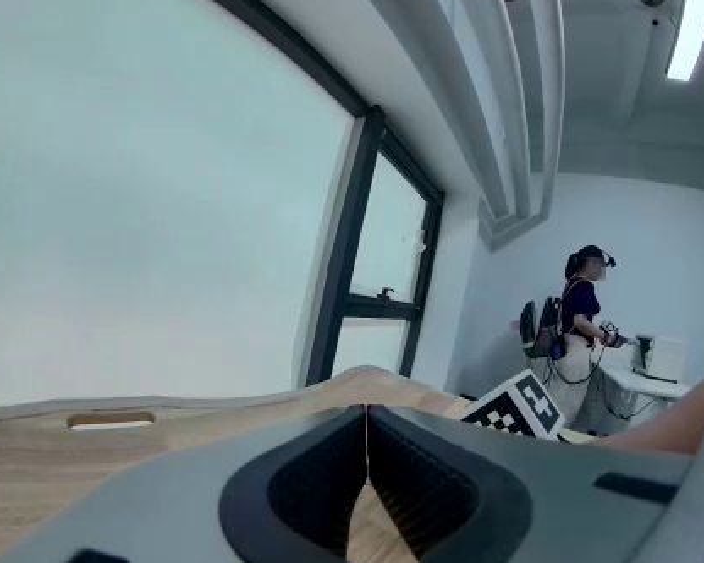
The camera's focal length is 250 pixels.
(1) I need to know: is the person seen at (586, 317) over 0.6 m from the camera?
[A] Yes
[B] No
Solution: [A]
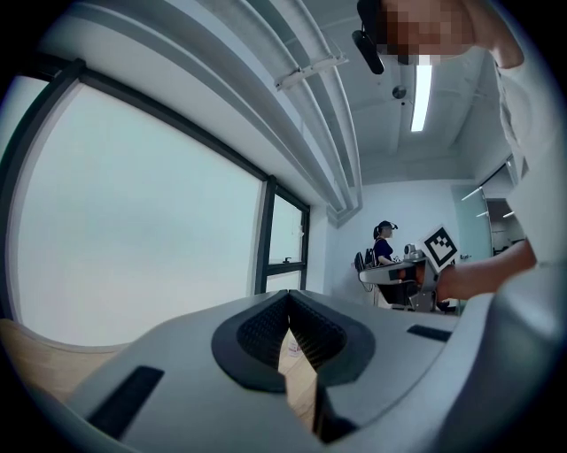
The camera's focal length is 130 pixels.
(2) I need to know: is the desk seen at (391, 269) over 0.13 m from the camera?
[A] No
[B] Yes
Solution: [B]
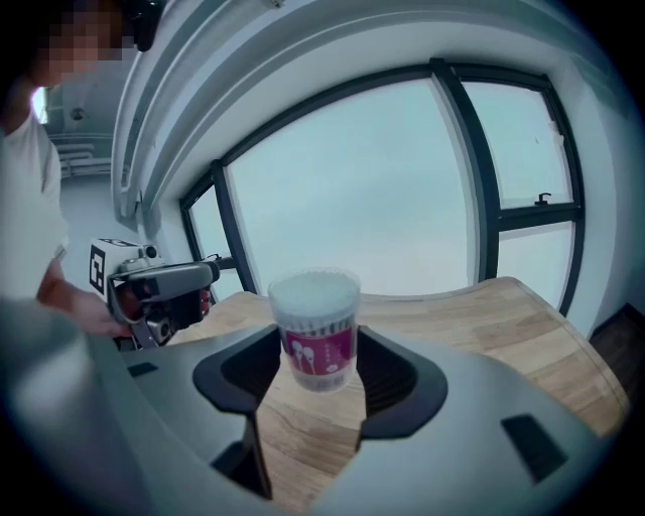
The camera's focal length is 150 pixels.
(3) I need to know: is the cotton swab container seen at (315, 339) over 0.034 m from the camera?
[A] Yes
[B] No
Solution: [A]
